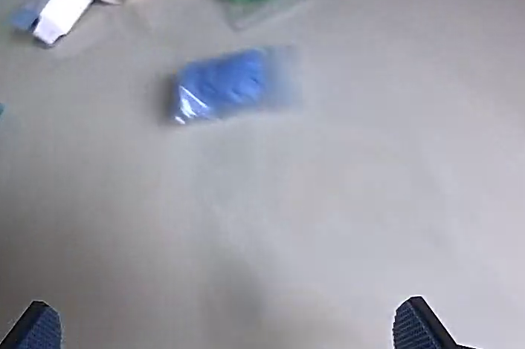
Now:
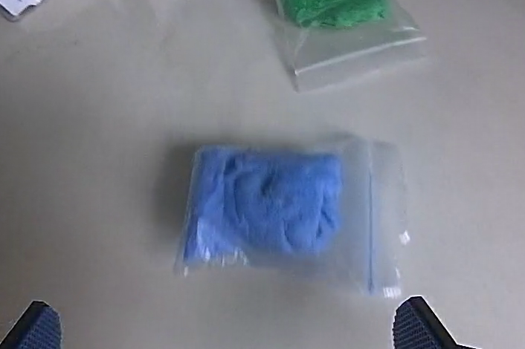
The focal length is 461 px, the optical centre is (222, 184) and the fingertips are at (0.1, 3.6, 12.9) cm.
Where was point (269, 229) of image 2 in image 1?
[222, 88]
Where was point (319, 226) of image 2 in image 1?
[251, 84]
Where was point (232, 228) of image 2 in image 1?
[203, 94]
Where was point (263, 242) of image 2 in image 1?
[220, 95]
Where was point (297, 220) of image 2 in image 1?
[237, 81]
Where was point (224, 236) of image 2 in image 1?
[199, 99]
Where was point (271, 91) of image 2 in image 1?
[221, 38]
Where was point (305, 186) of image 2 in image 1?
[238, 64]
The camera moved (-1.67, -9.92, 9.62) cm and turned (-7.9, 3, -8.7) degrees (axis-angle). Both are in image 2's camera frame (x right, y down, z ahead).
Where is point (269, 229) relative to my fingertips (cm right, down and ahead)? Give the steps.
Same point in image 1: (222, 88)
Lens distortion: small
Corrected for the turn = (222, 88) rotated by (7.9, -3, 8.7) degrees = (217, 19)
Parallax in y = 19 - 229 = -210 px
Pixels from centre = 19 - 184 = -165 px
Depth = (focal length * move down - pixels from centre * move ahead) / parallax = (461 * (-9.92) - (-165) * 9.62) / (-210) = (-4573.12 - (-1587.3)) / (-210) = -2985.82 / (-210) = 14.2 cm
Right of the camera = (x - centre x) * depth / focal length = (269 - 222) * 14.2 / 461 = 1.4 cm
Down from the camera = (y - centre y) * depth / focal length = (229 - 184) * 14.2 / 461 = 1.4 cm
From the fingertips = (right, down, depth) - fingertips = (1.4, 1.4, 14.2) - (0.1, 3.6, 12.9) = (1.3, -2.2, 1.3) cm
Between the fingers? no
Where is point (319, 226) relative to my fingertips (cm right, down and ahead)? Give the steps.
Same point in image 1: (251, 84)
Lens distortion: small
Corrected for the turn = (251, 84) rotated by (7.9, -3, 8.7) degrees = (248, 20)
Parallax in y = 20 - 226 = -206 px
Pixels from centre = 20 - 184 = -164 px
Depth = (focal length * move down - pixels from centre * move ahead) / parallax = (461 * (-9.92) - (-164) * 9.62) / (-206) = (-4573.12 - (-1577.68)) / (-206) = -2995.44 / (-206) = 14.5 cm
Right of the camera = (x - centre x) * depth / focal length = (319 - 222) * 14.5 / 461 = 3.1 cm
Down from the camera = (y - centre y) * depth / focal length = (226 - 184) * 14.5 / 461 = 1.3 cm
From the fingertips = (right, down, depth) - fingertips = (3.1, 1.3, 14.5) - (0.1, 3.6, 12.9) = (3.0, -2.3, 1.6) cm
Between the fingers? no
